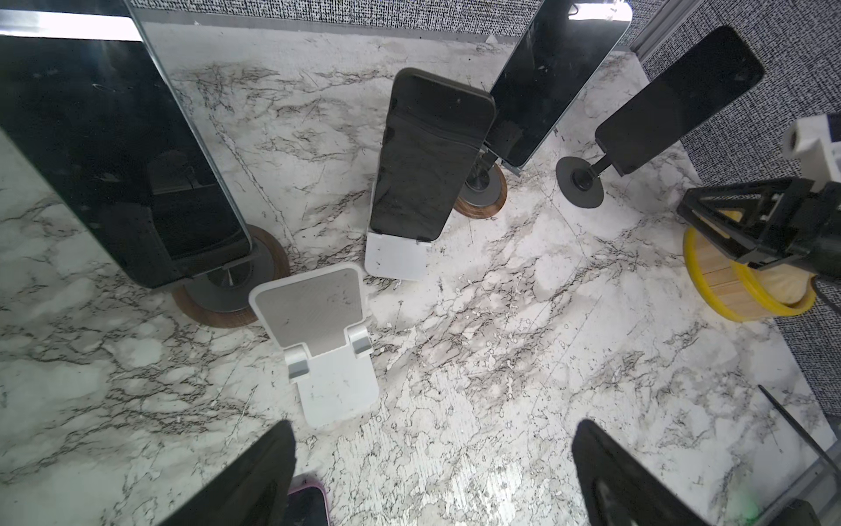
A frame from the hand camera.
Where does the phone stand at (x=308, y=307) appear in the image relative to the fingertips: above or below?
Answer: above
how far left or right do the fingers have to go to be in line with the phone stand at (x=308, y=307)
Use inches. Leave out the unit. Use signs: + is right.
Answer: -3.2
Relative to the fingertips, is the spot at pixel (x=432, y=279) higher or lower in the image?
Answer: higher
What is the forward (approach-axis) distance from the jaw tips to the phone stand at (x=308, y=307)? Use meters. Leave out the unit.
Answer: 0.102
